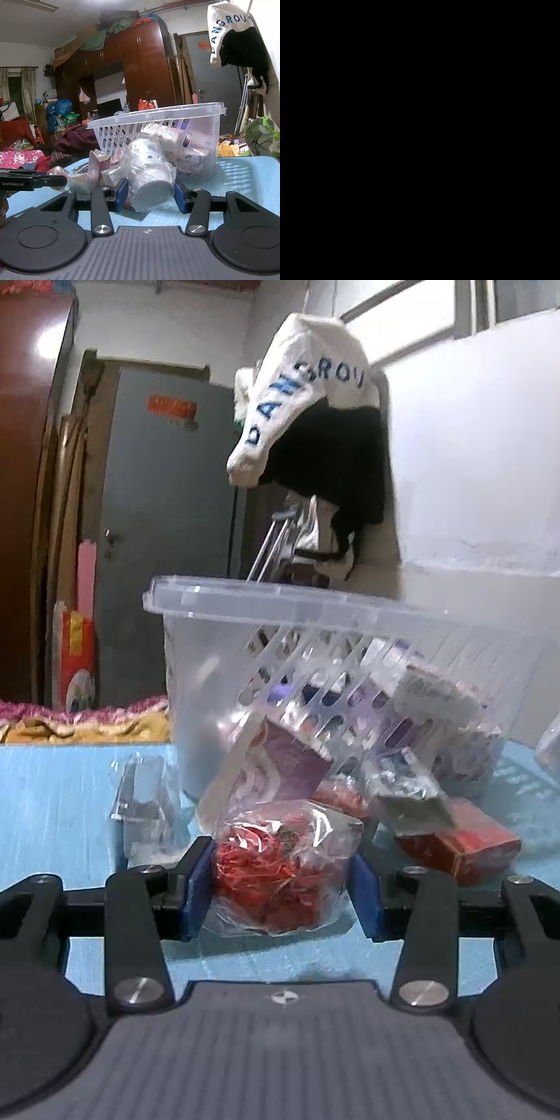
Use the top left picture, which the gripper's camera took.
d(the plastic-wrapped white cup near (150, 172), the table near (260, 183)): 0.21 m.
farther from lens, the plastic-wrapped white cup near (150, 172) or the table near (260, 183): The table.
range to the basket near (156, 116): 0.25 m.
